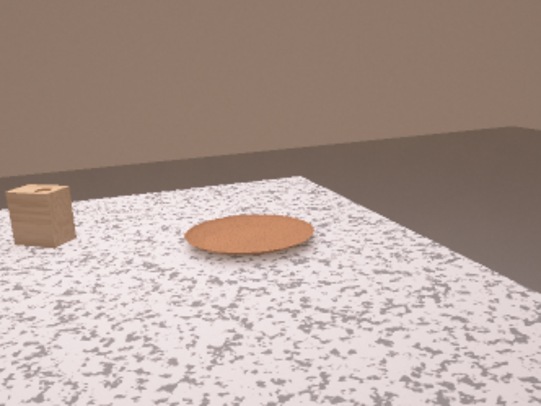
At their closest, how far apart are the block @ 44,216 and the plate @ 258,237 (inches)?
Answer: 6.5 inches
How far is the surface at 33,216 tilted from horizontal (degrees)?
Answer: 90°
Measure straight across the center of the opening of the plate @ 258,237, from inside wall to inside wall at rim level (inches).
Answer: 6.5 inches
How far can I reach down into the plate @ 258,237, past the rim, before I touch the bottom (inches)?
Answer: 0.5 inches
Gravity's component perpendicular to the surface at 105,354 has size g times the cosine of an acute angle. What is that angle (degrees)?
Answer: 0°
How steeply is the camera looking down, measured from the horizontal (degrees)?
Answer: 14°
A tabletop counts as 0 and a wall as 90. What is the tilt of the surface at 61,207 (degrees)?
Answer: 90°
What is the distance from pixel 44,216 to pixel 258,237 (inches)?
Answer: 11.2 inches
